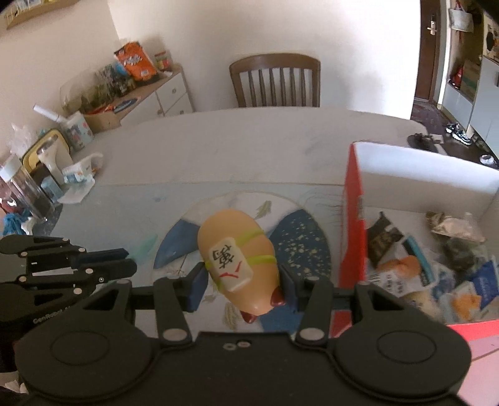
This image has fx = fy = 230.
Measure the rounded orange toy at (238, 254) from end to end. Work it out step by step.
Actual size ≈ 6.7 cm
Edges: (215, 213), (269, 310)
Apparent size = √((269 - 215)² + (310 - 213)²) = 111 px
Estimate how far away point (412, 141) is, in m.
0.40
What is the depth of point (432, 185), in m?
0.25
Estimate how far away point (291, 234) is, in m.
0.32
